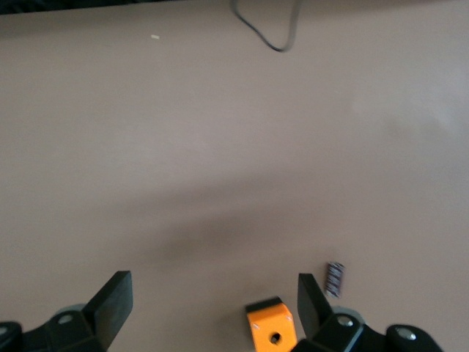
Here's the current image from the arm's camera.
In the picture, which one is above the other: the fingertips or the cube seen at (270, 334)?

The fingertips

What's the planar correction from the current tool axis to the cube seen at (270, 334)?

7.3 centimetres right and 24.9 centimetres down

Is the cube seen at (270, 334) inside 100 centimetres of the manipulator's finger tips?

Yes

